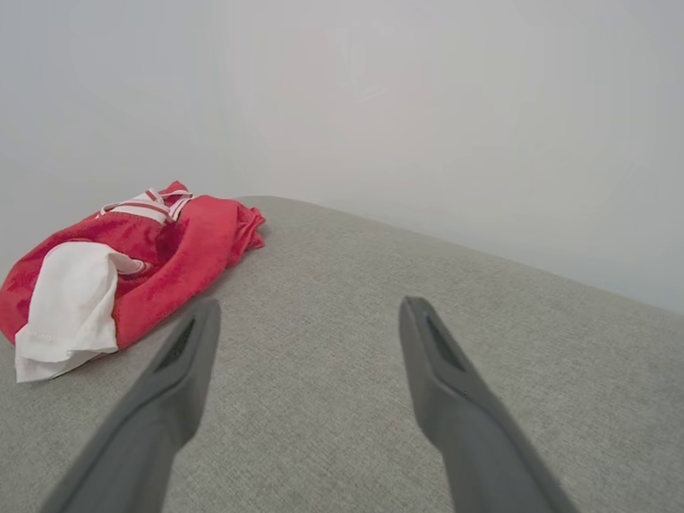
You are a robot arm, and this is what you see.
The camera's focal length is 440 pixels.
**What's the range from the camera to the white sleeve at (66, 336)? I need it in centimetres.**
Around 29.2 centimetres.

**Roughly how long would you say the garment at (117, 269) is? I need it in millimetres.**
Around 220 millimetres.

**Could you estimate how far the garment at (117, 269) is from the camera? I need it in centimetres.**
Around 33.2 centimetres.

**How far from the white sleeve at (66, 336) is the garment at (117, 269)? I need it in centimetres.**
Around 6.0 centimetres.

